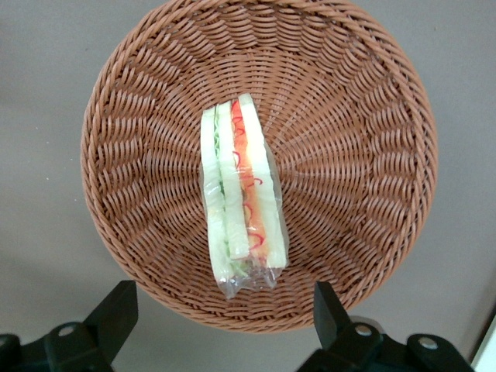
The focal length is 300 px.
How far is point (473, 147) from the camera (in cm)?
28.2
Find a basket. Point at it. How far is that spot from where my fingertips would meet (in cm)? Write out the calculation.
Where the fingertips would meet: pixel (227, 286), depth ≈ 16.3 cm
Basket: pixel (338, 93), depth ≈ 26.7 cm
Forward = object depth - fingertip depth = 26.7 - 16.3 = 10.4 cm
Right of the fingertips ≈ 9.1 cm
Down from the fingertips ≈ -13.8 cm
Total distance = √(forward² + right² + down²) = √(10.4² + 9.1² + (-13.8)²) = 19.5 cm
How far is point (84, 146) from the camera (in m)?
0.252
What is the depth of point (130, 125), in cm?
27.1
